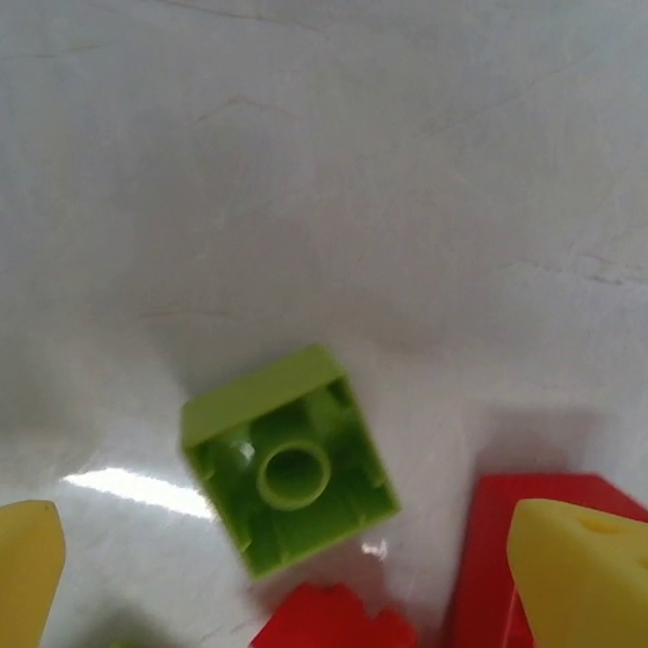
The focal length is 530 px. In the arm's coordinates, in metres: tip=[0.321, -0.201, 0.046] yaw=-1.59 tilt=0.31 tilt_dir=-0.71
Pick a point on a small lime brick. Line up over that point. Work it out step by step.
Small lime brick: at (289, 461)
Spot straight below the gripper: (278, 508)
Offset right in the image ≈ 0.003 m
Offset up in the image ≈ 0.007 m
Image right, in the arm's axes = (cos(yaw), sin(yaw)) = (cos(-1.59), sin(-1.59)) = (-0.019, -1.000)
Image up, in the arm's axes = (-sin(yaw), cos(yaw)) = (1.000, -0.019)
Move = offset right × image right + offset up × image up = 0.003 × (-0.019, -1.000) + 0.007 × (1.000, -0.019) = (0.007, -0.003) m
Goal = tip + move = (0.321, -0.201) + (0.007, -0.003) = (0.328, -0.204) m
Distance to move = √(0.007² + (-0.003)²) = 0.008 m
Already lined up (within 0.02 m)? 0.008 < 0.02, so yes
